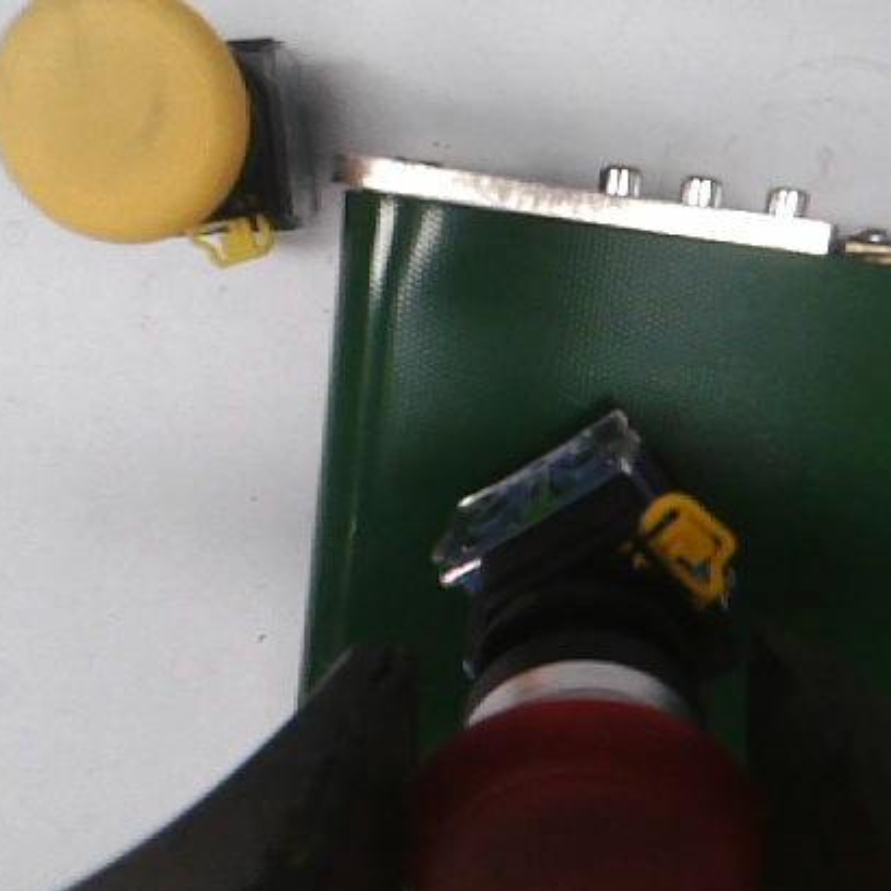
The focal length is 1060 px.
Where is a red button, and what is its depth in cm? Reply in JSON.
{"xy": [587, 826], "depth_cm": 11.0}
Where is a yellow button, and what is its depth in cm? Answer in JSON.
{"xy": [120, 96], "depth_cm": 15.9}
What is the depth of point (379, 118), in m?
0.232
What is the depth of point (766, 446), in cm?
18.0
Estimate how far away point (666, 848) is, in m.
0.111
